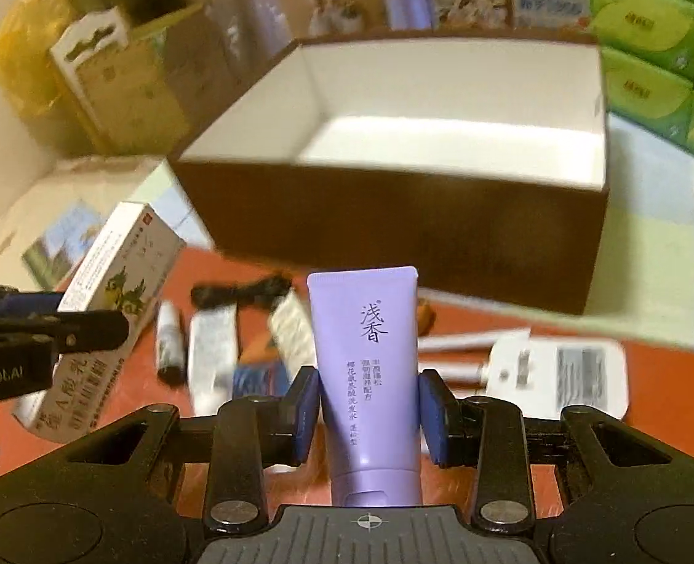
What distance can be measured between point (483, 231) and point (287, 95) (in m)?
0.325

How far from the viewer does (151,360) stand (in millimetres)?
378

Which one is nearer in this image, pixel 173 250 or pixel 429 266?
pixel 173 250

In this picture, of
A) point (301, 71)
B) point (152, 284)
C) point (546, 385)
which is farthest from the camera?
point (301, 71)

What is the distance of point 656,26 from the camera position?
12.39 inches

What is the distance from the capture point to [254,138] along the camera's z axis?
1.520ft

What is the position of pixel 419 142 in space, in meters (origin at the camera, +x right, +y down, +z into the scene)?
(0.078, -0.151, 0.481)

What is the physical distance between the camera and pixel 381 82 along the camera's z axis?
1.604ft

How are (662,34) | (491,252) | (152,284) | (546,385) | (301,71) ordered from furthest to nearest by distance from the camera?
(301,71) → (662,34) → (491,252) → (546,385) → (152,284)

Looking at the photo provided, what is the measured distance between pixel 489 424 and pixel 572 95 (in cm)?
42.9

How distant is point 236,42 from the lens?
5.694 feet

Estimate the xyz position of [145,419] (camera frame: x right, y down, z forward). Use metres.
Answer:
(-0.041, 0.028, 0.085)

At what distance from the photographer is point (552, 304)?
303 mm

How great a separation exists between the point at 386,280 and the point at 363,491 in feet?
0.219

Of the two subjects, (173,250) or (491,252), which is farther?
(491,252)

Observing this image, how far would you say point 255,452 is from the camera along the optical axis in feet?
0.250

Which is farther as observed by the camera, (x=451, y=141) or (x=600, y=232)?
(x=451, y=141)

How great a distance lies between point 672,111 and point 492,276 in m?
0.290

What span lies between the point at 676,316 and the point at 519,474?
297 mm

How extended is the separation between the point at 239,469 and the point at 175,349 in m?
0.309

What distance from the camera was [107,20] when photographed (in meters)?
1.268

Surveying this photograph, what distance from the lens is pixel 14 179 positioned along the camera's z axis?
139.5 cm

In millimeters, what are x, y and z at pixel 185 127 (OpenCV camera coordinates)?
(-459, -431, 1194)
